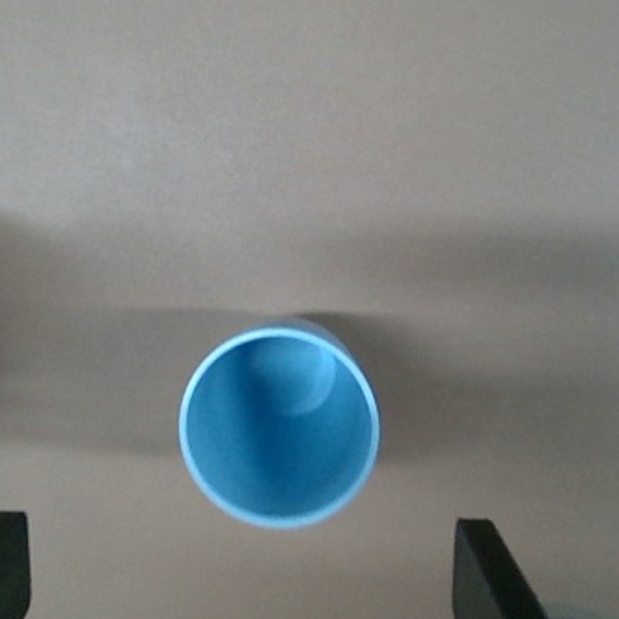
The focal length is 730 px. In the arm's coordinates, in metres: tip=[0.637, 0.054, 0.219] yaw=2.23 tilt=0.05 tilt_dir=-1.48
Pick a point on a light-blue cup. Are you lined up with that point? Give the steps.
Light-blue cup: pixel (276, 409)
Spot straight below the gripper: (289, 378)
Offset right in the picture ≈ -0.006 m
Offset up in the picture ≈ -0.017 m
Picture right, in the arm's axes = (cos(yaw), sin(yaw)) = (cos(2.23), sin(2.23)) = (-0.612, 0.790)
Picture up, in the arm's axes = (-sin(yaw), cos(yaw)) = (-0.790, -0.612)
Move = offset right × picture right + offset up × picture up = -0.006 × (-0.612, 0.790) + (-0.017) × (-0.790, -0.612) = (0.017, 0.006) m
Target = tip + move = (0.637, 0.054) + (0.017, 0.006) = (0.654, 0.060) m
Length of the move = √(0.017² + 0.006²) = 0.018 m
Lined up (within 0.02 m)? 0.018 < 0.02, so yes
